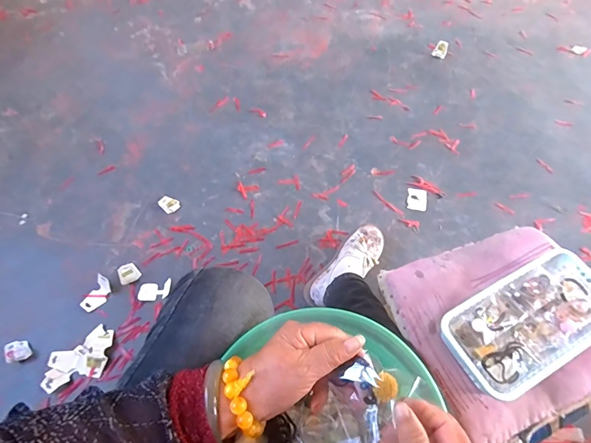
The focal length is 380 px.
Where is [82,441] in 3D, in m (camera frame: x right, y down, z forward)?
(-0.165, 0.170, 0.292)

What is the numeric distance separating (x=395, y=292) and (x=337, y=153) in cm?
58.3

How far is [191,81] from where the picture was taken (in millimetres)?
1232

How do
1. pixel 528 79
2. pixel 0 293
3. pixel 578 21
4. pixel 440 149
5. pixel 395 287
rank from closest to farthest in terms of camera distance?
pixel 395 287, pixel 0 293, pixel 440 149, pixel 528 79, pixel 578 21

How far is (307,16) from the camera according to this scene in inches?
56.22

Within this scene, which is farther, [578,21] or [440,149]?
[578,21]

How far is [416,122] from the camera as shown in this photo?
118.0 centimetres

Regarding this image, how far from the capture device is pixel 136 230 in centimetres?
96.6

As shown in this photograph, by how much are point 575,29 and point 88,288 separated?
6.221 ft

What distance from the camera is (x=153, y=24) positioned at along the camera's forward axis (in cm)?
133.8

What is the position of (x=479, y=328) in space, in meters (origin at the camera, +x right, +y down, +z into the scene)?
(0.264, 0.153, 0.541)

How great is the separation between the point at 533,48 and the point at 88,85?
1.55 m

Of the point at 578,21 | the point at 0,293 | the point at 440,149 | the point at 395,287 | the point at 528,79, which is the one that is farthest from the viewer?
the point at 578,21

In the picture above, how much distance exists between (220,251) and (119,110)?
609mm

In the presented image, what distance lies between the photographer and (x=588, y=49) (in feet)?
4.57

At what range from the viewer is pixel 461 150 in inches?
44.05

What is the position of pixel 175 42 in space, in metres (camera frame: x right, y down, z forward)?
(-0.419, -0.625, 1.317)

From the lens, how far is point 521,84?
1272 millimetres

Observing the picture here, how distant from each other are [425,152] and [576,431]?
29.35 inches

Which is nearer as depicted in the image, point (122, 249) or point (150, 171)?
point (122, 249)

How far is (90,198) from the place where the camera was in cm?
102.5

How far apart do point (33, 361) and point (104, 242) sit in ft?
0.98

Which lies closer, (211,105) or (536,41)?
(211,105)
